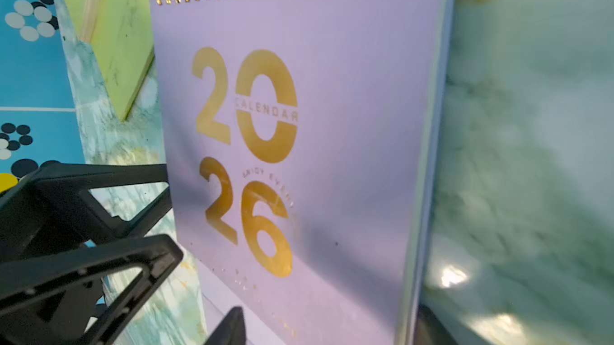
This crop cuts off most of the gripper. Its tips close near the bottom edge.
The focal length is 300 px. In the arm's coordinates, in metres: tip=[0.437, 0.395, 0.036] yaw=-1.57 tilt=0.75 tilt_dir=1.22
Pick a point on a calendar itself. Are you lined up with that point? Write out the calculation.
Calendar itself: at (339, 98)
Going straight down, the gripper lands at: (338, 309)
Offset right in the picture ≈ 0.001 m
Offset up in the picture ≈ 0.066 m
Picture right, in the arm's axes = (cos(yaw), sin(yaw)) = (cos(-1.57), sin(-1.57)) = (0.001, -1.000)
Picture up, in the arm's axes = (-sin(yaw), cos(yaw)) = (1.000, 0.001)
Move = offset right × picture right + offset up × picture up = 0.001 × (0.001, -1.000) + 0.066 × (1.000, 0.001) = (0.066, -0.001) m
Goal = tip + move = (0.437, 0.395) + (0.066, -0.001) = (0.503, 0.394) m
Distance to move = √(0.066² + (-0.001)²) = 0.066 m
Lined up (within 0.02 m)? 0.066 ≥ 0.02, so no
